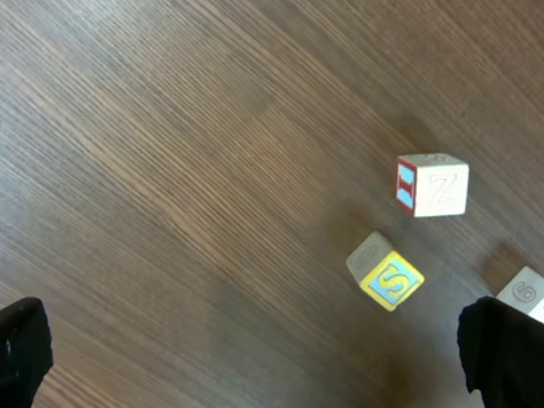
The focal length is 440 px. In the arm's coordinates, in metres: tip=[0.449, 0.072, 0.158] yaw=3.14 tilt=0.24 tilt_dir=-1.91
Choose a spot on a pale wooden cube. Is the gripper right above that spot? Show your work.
Pale wooden cube: pixel (531, 294)
Going straight down, the gripper lands at: (237, 159)
Error right in the picture ≈ 0.186 m
Error up in the picture ≈ -0.086 m
Picture right, in the arm's axes = (cos(yaw), sin(yaw)) = (cos(3.14), sin(3.14)) = (-1.000, 0.002)
Picture up, in the arm's axes = (-sin(yaw), cos(yaw)) = (-0.002, -1.000)
Move = error right * picture right + error up * picture up = 0.186 * (-1.000, 0.002) + (-0.086) * (-0.002, -1.000) = (-0.186, 0.086) m
New position = tip + move = (0.449, 0.072) + (-0.186, 0.086) = (0.263, 0.158) m
Distance to move = sqrt((-0.186)^2 + 0.086^2) = 0.205 m
Lined up (within 0.02 m)? 0.205 >= 0.02, so no
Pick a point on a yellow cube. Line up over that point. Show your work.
Yellow cube: pixel (387, 278)
Going straight down, the gripper lands at: (237, 159)
Error right in the picture ≈ 0.087 m
Error up in the picture ≈ -0.066 m
Picture right, in the arm's axes = (cos(yaw), sin(yaw)) = (cos(3.14), sin(3.14)) = (-1.000, 0.002)
Picture up, in the arm's axes = (-sin(yaw), cos(yaw)) = (-0.002, -1.000)
Move = error right * picture right + error up * picture up = 0.087 * (-1.000, 0.002) + (-0.066) * (-0.002, -1.000) = (-0.087, 0.066) m
New position = tip + move = (0.449, 0.072) + (-0.087, 0.066) = (0.362, 0.138) m
Distance to move = sqrt((-0.087)^2 + 0.066^2) = 0.109 m
Lined up already (within 0.02 m)? 0.109 >= 0.02, so no
